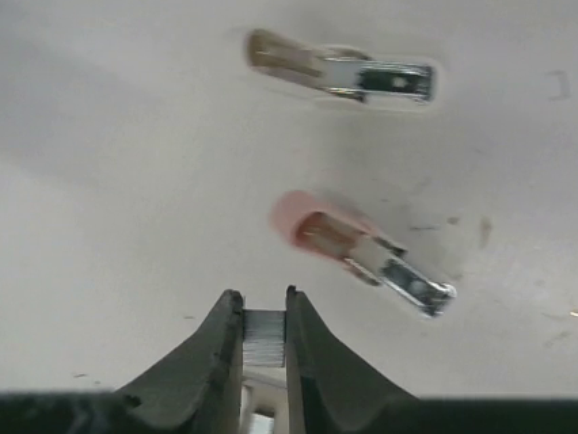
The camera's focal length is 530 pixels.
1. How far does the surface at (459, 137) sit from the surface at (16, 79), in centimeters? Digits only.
26.3
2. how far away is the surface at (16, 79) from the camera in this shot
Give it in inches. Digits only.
12.7
